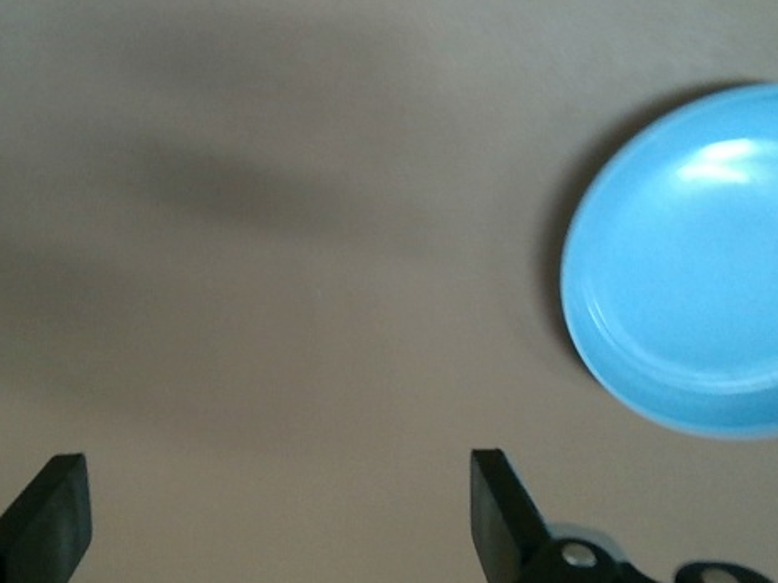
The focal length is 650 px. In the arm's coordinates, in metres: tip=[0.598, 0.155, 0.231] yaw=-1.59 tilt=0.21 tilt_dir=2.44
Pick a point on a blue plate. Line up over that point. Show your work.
Blue plate: pixel (710, 255)
Going straight down, the gripper lands at: (352, 219)
Error right in the picture ≈ 0.201 m
Error up in the picture ≈ -0.015 m
Picture right, in the arm's axes = (cos(yaw), sin(yaw)) = (cos(-1.59), sin(-1.59)) = (-0.019, -1.000)
Picture up, in the arm's axes = (-sin(yaw), cos(yaw)) = (1.000, -0.019)
Move = error right * picture right + error up * picture up = 0.201 * (-0.019, -1.000) + (-0.015) * (1.000, -0.019) = (-0.019, -0.201) m
New position = tip + move = (0.598, 0.155) + (-0.019, -0.201) = (0.579, -0.046) m
Distance to move = sqrt((-0.019)^2 + (-0.201)^2) = 0.202 m
Lined up already (within 0.02 m)? 0.202 >= 0.02, so no
